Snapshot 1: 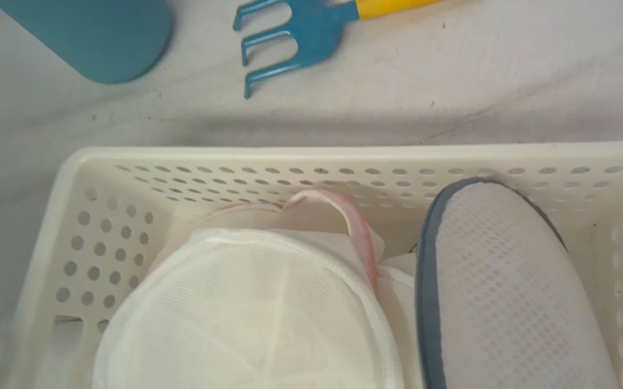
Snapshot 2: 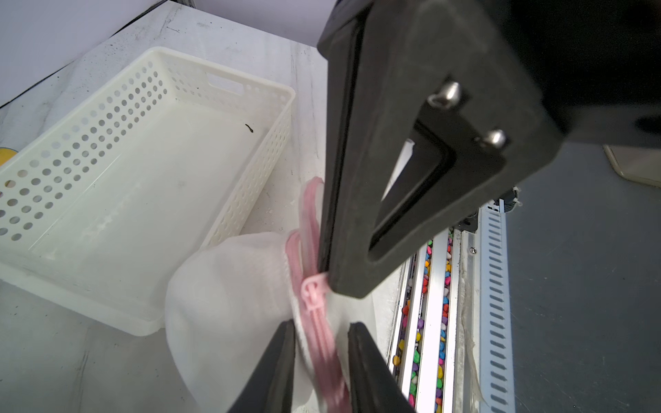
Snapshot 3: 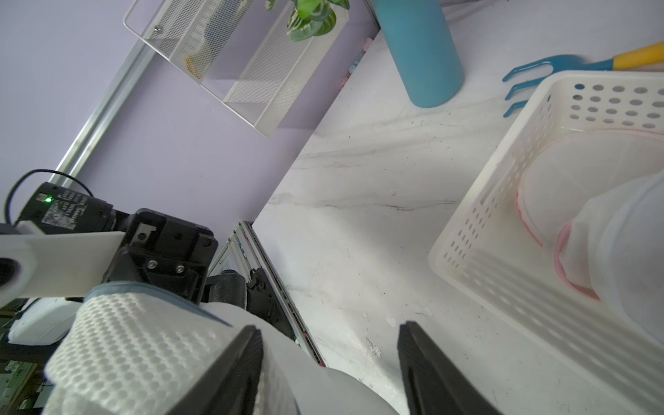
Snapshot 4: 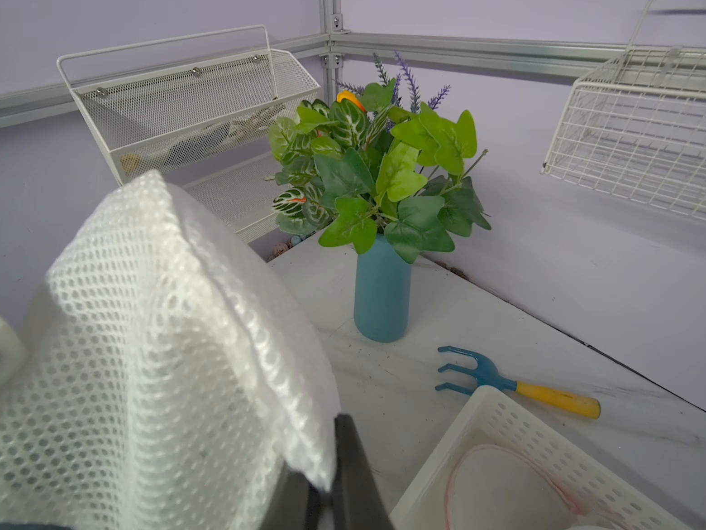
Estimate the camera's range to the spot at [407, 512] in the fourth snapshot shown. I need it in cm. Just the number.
32.6

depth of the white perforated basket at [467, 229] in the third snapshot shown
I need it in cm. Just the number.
28.2

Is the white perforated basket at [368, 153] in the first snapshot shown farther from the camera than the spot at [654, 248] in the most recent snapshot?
nope

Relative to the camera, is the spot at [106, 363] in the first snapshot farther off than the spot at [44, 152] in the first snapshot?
nope

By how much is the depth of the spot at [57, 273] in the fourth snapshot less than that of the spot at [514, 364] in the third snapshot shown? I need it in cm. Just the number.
15.9

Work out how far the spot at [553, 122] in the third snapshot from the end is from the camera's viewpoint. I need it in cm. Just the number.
6.5

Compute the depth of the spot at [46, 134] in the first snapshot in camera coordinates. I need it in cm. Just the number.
41.5

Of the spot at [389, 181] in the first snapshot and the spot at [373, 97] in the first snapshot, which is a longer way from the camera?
spot at [373, 97] in the first snapshot

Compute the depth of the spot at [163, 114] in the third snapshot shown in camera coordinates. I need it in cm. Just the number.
53.0

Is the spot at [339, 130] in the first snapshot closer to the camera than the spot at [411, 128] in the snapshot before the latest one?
yep

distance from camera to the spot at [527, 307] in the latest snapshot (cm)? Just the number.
60.2

